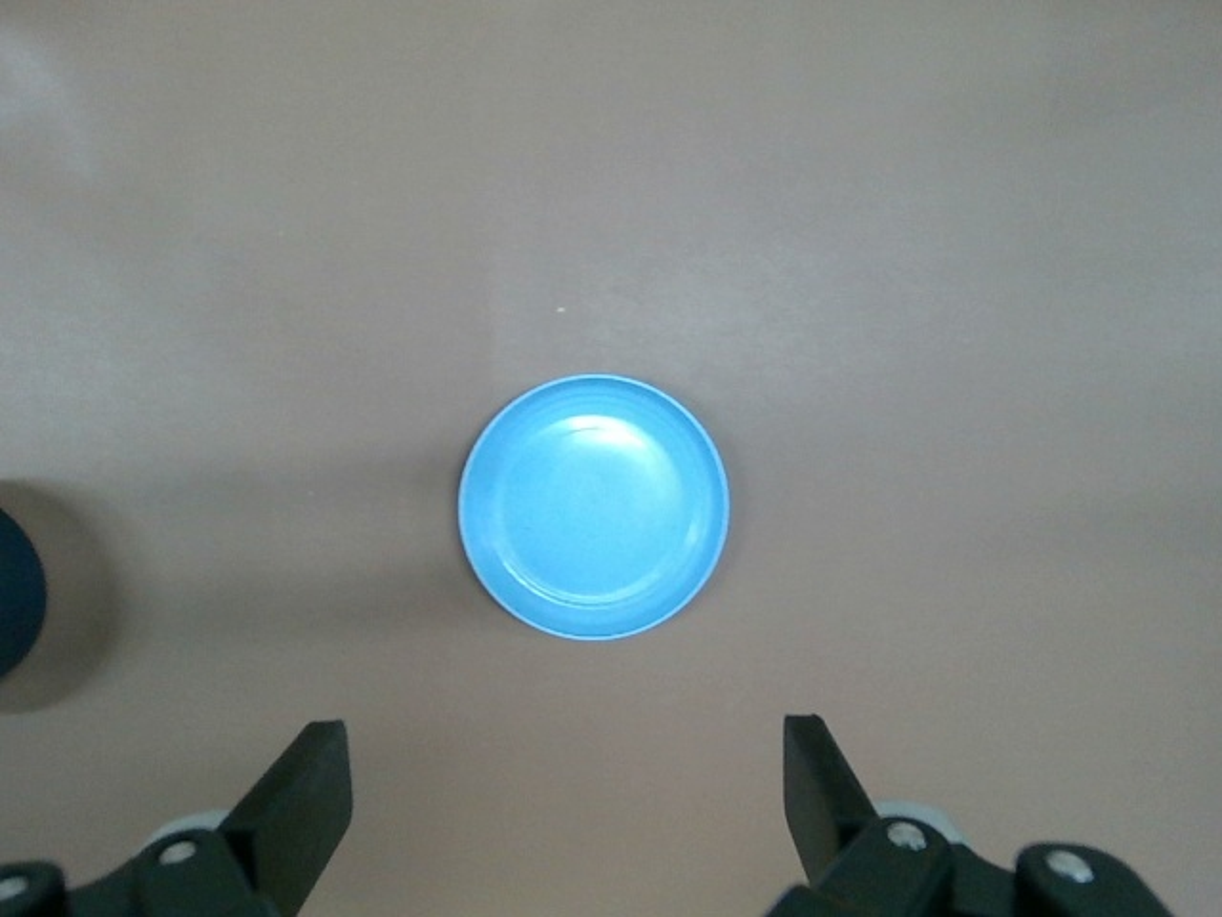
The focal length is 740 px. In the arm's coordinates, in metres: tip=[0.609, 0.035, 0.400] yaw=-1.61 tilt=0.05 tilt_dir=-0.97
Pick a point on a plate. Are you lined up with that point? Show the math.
Plate: at (592, 491)
Where the gripper would land: (574, 497)
Gap right in the picture: about 0.014 m
Gap up in the picture: about 0.004 m
Picture right, in the arm's axes = (cos(yaw), sin(yaw)) = (cos(-1.61), sin(-1.61)) = (-0.039, -0.999)
Picture up, in the arm's axes = (-sin(yaw), cos(yaw)) = (0.999, -0.039)
Move = gap right * picture right + gap up * picture up = 0.014 * (-0.039, -0.999) + 0.004 * (0.999, -0.039) = (0.003, -0.014) m
New position = tip + move = (0.609, 0.035) + (0.003, -0.014) = (0.612, 0.021) m
Distance to move = sqrt(0.003^2 + (-0.014)^2) = 0.014 m
Lined up (within 0.02 m)? 0.014 < 0.02, so yes
